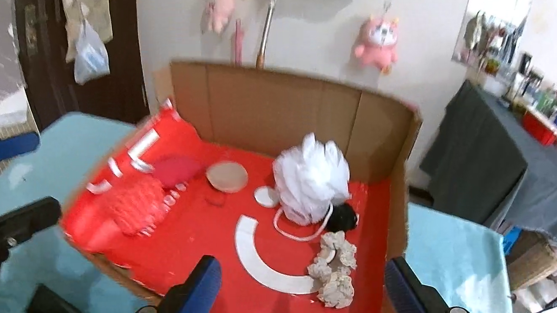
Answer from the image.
Side to side, the width of the scrunchie is about 4.5 centimeters.
